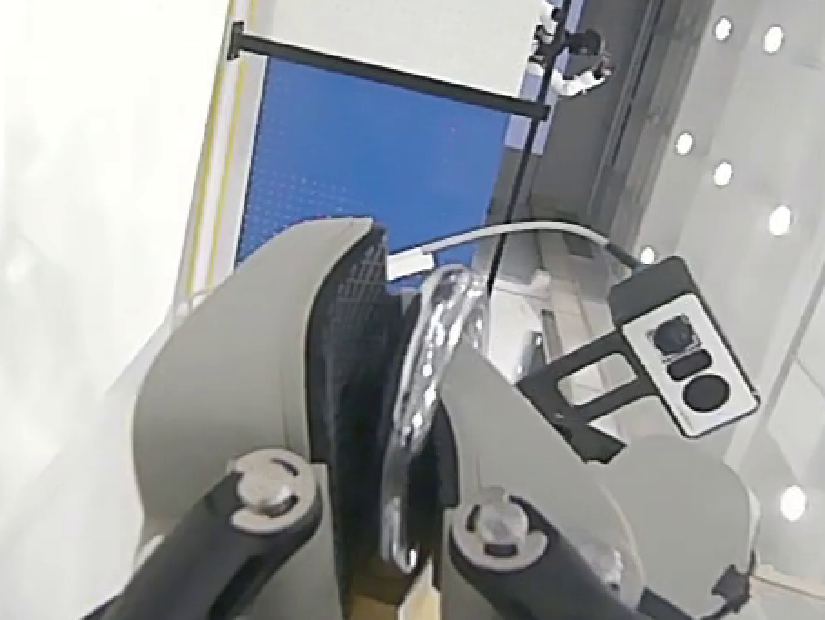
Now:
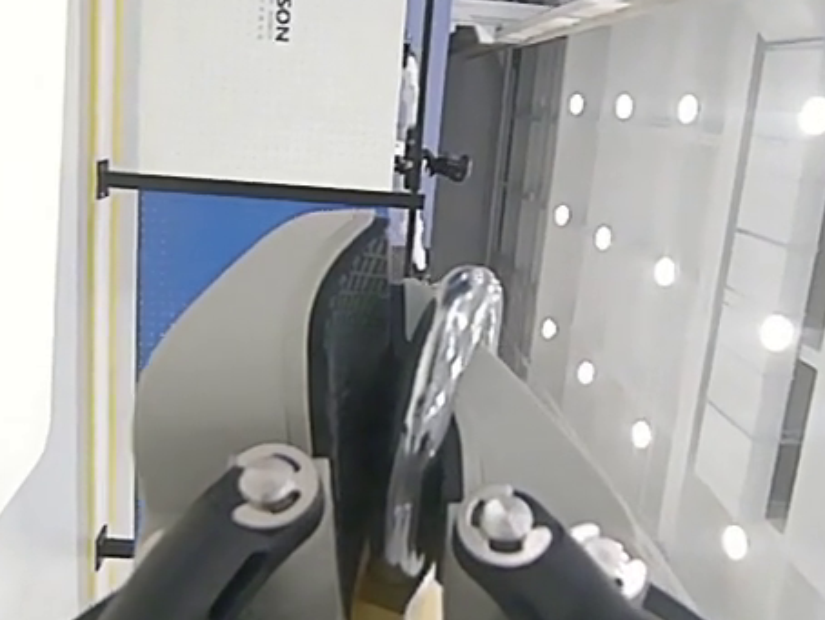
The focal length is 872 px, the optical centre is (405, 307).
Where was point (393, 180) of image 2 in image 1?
[521, 84]
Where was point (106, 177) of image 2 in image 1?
[239, 39]
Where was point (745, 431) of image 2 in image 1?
out of view
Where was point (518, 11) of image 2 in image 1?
out of view
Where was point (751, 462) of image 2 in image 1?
out of view
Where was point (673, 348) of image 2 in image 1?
[772, 299]
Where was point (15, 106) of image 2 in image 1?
out of view
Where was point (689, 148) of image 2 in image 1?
out of view
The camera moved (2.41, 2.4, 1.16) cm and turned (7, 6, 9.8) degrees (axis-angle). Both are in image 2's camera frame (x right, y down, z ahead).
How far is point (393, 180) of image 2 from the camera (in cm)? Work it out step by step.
In image 1: (521, 84)
Lens distortion: small
With the camera's turn undone = (521, 84) rotated by (-7, -6, -9.8) degrees = (398, 187)
Shift in y = 187 - 180 = 7 px, too small to triangulate
Depth: about 328.3 cm
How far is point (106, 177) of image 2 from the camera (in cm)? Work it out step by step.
In image 1: (239, 39)
Lens distortion: small
With the camera's turn undone = (239, 39) rotated by (-7, -6, -9.8) degrees = (114, 185)
Shift in x = 114 - 106 = 8 px, too small to triangulate
Depth: about 324.7 cm
